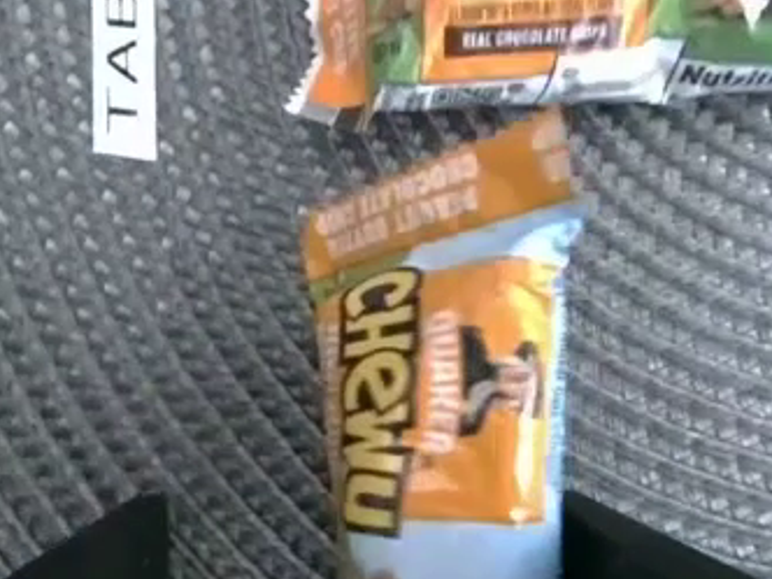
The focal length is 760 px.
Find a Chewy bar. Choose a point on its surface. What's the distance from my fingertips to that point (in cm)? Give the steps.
Where the fingertips would meet: at (350, 522), depth ≈ 10.9 cm
Chewy bar: at (440, 463), depth ≈ 8.6 cm
Ahead = object depth - fingertip depth = 8.6 - 10.9 = -2.3 cm
Right of the fingertips ≈ 0.8 cm
Down from the fingertips ≈ -1.0 cm
Total distance = √(ahead² + right² + down²) = √((-2.3)² + 0.8² + (-1.0)²) = 2.6 cm
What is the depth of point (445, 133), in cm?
11.2
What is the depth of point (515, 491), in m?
0.084
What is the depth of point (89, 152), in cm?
11.7
